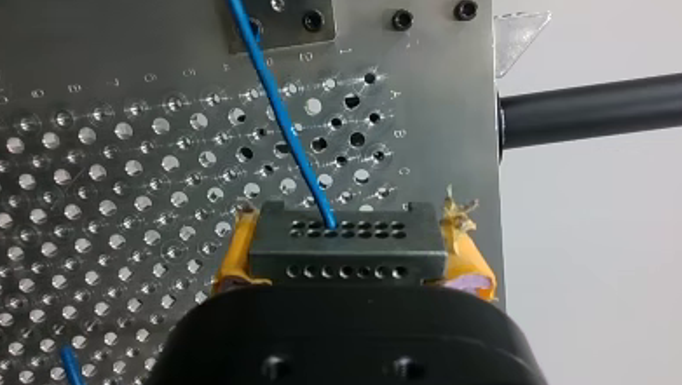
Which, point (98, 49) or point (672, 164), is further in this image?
point (672, 164)

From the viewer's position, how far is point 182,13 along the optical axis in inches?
10.20

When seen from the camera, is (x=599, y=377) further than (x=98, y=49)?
Yes

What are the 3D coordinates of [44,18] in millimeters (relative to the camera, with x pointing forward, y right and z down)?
(262, -147, -86)

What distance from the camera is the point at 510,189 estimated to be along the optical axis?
1.006 ft

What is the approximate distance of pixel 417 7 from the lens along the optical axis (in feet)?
0.835

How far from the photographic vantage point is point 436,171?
278 millimetres

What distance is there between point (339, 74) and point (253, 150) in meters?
0.061

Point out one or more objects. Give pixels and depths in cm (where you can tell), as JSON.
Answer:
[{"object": "dark connector", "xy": [341, 243], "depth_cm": 12.0}, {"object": "blue cable", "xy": [281, 117]}, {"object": "black rod", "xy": [606, 105], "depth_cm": 29.4}]

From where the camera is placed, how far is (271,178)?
0.282m

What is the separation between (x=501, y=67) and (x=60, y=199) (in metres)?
0.249

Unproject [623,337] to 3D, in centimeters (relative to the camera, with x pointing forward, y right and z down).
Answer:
(32.1, 17.4, 8.9)

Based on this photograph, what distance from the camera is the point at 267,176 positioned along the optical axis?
282 millimetres

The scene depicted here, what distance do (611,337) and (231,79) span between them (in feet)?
0.892

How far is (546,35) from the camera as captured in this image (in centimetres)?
28.7

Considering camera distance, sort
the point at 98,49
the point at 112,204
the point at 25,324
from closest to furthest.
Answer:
1. the point at 98,49
2. the point at 112,204
3. the point at 25,324

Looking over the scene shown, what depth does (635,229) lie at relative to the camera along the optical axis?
0.311 meters
